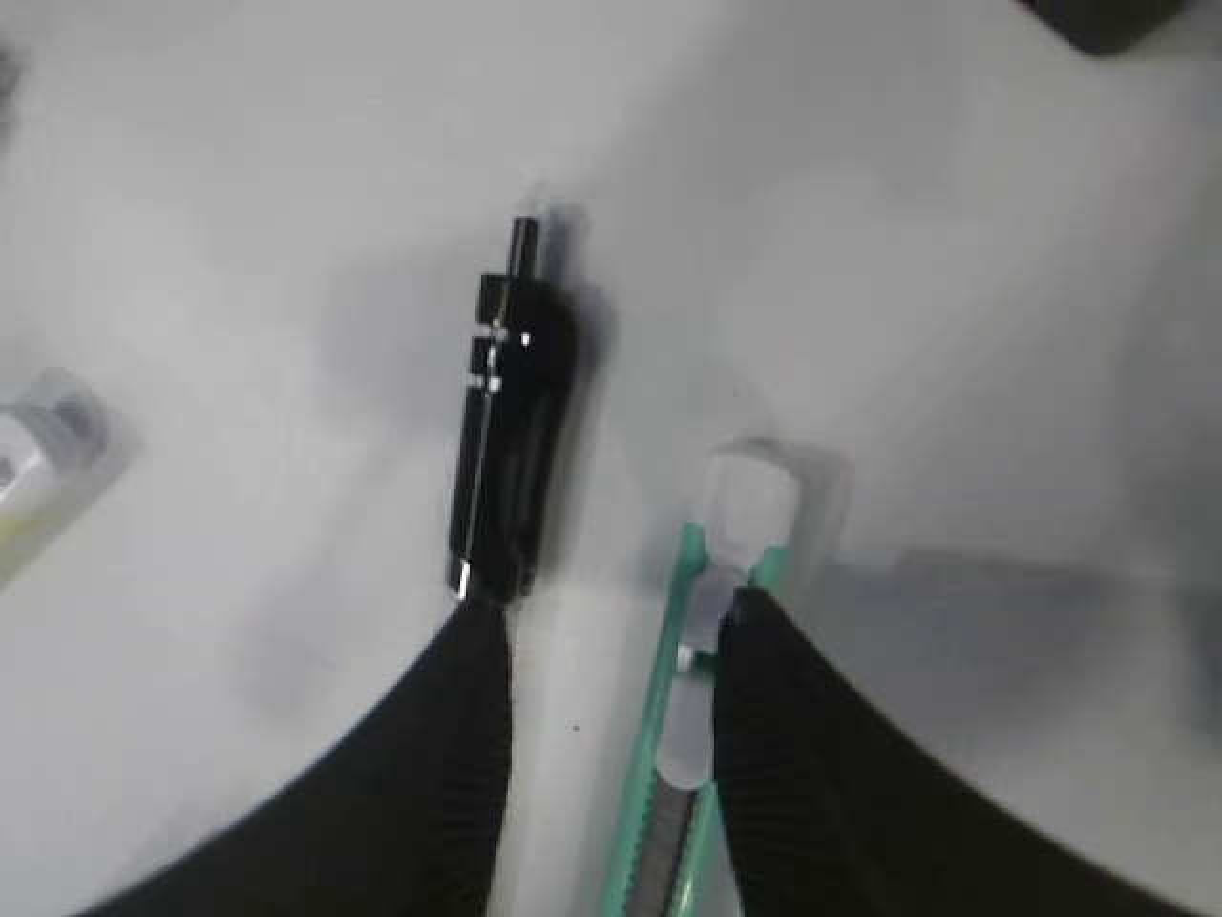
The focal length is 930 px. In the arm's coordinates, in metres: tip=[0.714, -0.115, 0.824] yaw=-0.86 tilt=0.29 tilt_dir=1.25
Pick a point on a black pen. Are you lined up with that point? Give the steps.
Black pen: pixel (506, 461)
Where the gripper would land: (627, 556)
Offset right in the picture ≈ -0.017 m
Offset up in the picture ≈ 0.016 m
Picture right, in the arm's axes = (cos(yaw), sin(yaw)) = (cos(-0.86), sin(-0.86)) = (0.652, -0.758)
Picture up, in the arm's axes = (-sin(yaw), cos(yaw)) = (0.758, 0.652)
Move = offset right * picture right + offset up * picture up = -0.017 * (0.652, -0.758) + 0.016 * (0.758, 0.652) = (0.001, 0.023) m
Target = tip + move = (0.714, -0.115) + (0.001, 0.023) = (0.715, -0.092) m
Length of the move = sqrt(0.001^2 + 0.023^2) = 0.023 m
Lined up (within 0.02 m)? 0.023 >= 0.02, so no
